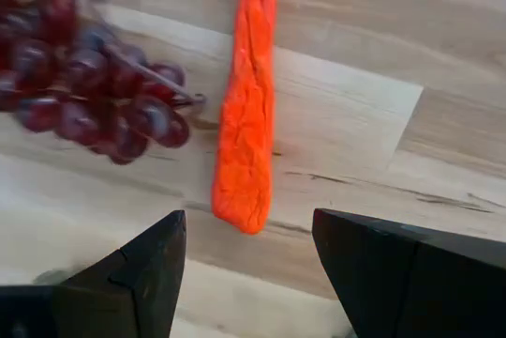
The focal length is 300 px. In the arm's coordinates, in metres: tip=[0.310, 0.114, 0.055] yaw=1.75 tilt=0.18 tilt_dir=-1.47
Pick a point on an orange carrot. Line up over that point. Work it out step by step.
Orange carrot: pixel (241, 196)
Spot straight below the gripper: (260, 183)
Gap right in the picture: about -0.008 m
Gap up in the picture: about -0.008 m
Picture right, in the arm's axes = (cos(yaw), sin(yaw)) = (cos(1.75), sin(1.75)) = (-0.178, 0.984)
Picture up, in the arm's axes = (-sin(yaw), cos(yaw)) = (-0.984, -0.178)
Move = gap right * picture right + gap up * picture up = -0.008 * (-0.178, 0.984) + (-0.008) * (-0.984, -0.178) = (0.009, -0.006) m
New position = tip + move = (0.310, 0.114) + (0.009, -0.006) = (0.319, 0.108) m
Distance to move = sqrt(0.009^2 + (-0.006)^2) = 0.011 m
Lined up to begin with (within 0.02 m)? 0.011 < 0.02, so yes
